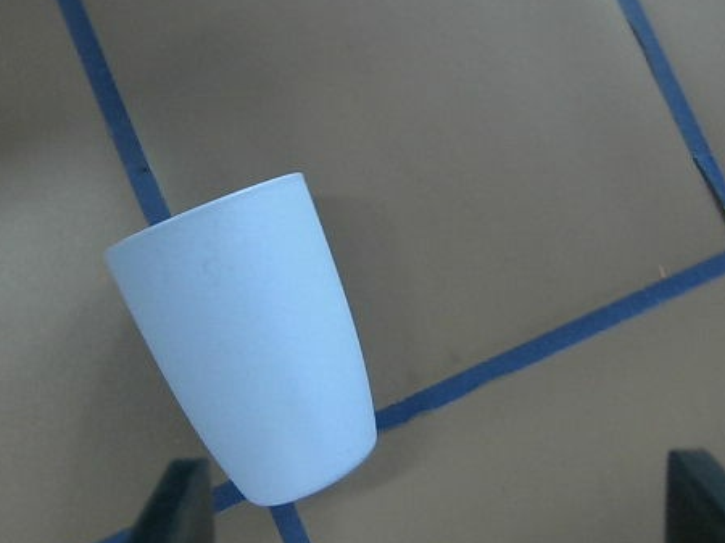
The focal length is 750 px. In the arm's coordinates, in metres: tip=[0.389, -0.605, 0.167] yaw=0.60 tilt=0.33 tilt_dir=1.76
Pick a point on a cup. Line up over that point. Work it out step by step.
Cup: at (231, 287)
Spot straight below the gripper: (372, 422)
Error right in the image: about -0.050 m
Error up in the image: about 0.047 m
Image right, in the arm's axes = (cos(yaw), sin(yaw)) = (cos(0.60), sin(0.60)) = (0.825, 0.565)
Image up, in the arm's axes = (-sin(yaw), cos(yaw)) = (-0.565, 0.825)
Move = error right * image right + error up * image up = -0.050 * (0.825, 0.565) + 0.047 * (-0.565, 0.825) = (-0.068, 0.011) m
Goal = tip + move = (0.389, -0.605) + (-0.068, 0.011) = (0.321, -0.594) m
Distance to move = sqrt((-0.068)^2 + 0.011^2) = 0.069 m
Lined up already (within 0.02 m)? 0.069 >= 0.02, so no
